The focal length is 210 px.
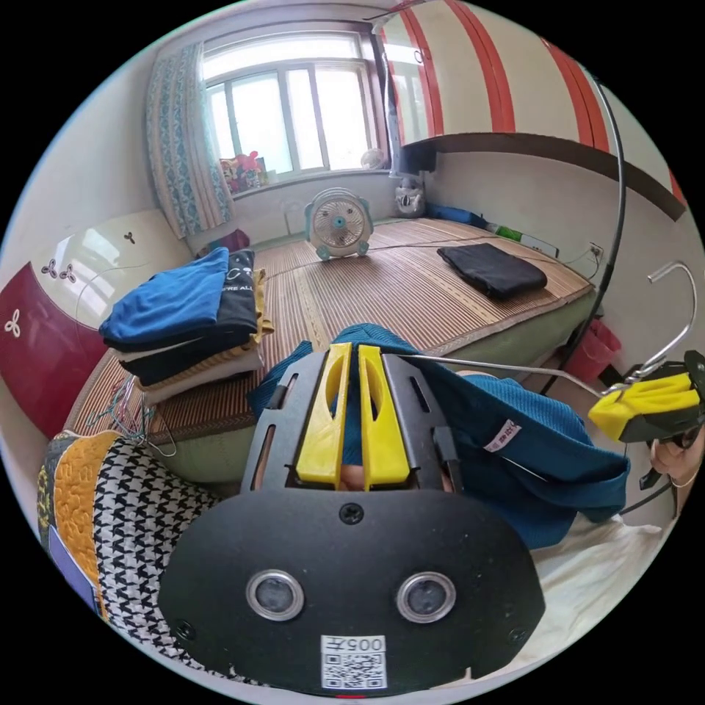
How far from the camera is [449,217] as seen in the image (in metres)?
1.565

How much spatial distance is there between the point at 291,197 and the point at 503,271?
1.947m

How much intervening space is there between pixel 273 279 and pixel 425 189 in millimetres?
2069

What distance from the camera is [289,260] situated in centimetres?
109.2

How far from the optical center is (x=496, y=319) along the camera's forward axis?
521 millimetres

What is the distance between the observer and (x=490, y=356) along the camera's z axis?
475mm

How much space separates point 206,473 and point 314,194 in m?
2.241

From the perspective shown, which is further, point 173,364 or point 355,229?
point 355,229

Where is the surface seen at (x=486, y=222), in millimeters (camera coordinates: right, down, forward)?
(1193, -1213, 1414)

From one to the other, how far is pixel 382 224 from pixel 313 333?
5.245 ft

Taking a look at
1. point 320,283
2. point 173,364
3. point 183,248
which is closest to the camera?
point 173,364

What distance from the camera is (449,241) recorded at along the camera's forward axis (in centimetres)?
107.2

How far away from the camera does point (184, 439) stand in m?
0.345

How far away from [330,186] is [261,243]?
88.2 centimetres

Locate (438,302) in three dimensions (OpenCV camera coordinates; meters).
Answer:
(0.260, -0.171, 0.605)

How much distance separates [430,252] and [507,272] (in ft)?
1.396

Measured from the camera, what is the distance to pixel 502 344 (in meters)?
0.486

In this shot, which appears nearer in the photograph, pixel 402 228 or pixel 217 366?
pixel 217 366

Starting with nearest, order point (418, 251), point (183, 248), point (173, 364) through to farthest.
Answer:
point (173, 364) → point (418, 251) → point (183, 248)

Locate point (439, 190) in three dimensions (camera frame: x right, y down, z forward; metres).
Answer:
(0.913, -1.793, 1.693)

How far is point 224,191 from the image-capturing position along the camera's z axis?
4.142 feet

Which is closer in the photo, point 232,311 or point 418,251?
point 232,311

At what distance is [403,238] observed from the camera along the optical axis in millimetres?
1194
